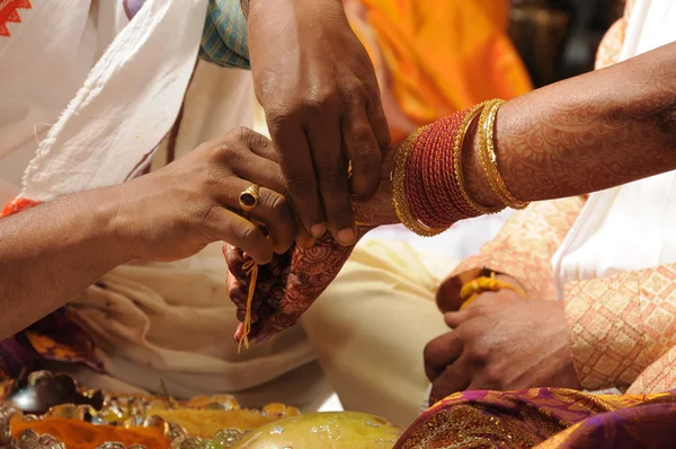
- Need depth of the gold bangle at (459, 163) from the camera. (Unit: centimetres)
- Looks like 70 cm.
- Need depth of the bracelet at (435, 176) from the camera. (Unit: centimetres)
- Looks like 70 cm.
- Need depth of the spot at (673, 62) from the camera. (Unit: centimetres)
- Looks like 65 cm.
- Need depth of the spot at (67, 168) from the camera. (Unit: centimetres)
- Looks like 82 cm.
